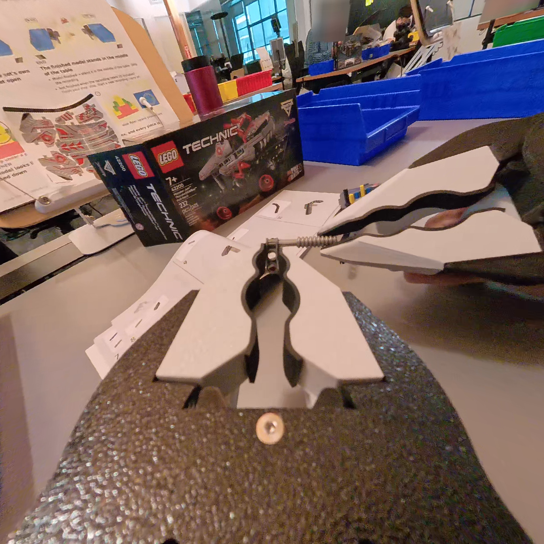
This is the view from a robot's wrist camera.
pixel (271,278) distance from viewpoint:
26 centimeters
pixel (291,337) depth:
8 centimeters
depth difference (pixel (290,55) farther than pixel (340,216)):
281 centimeters
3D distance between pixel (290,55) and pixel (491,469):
406 centimeters
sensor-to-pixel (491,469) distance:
12 centimeters
